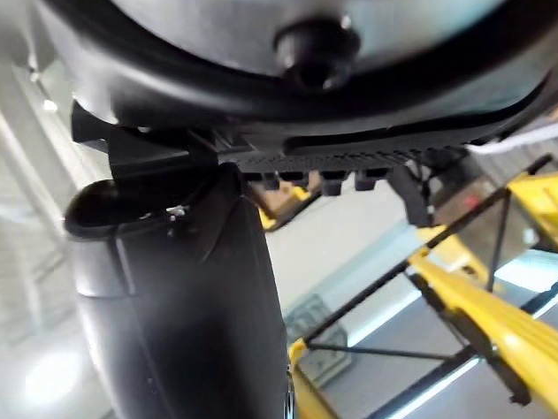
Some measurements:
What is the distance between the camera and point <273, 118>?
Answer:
Depth: 5.6cm.
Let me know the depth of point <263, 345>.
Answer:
I'd estimate 7.3cm.
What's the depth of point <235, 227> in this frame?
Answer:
Around 6.5cm.
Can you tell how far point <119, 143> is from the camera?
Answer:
Point <119, 143> sits about 5.8cm away.
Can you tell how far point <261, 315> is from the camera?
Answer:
I'd estimate 7.2cm.
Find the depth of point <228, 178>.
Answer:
6.4cm or so.
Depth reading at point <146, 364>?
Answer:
The depth is 5.3cm.
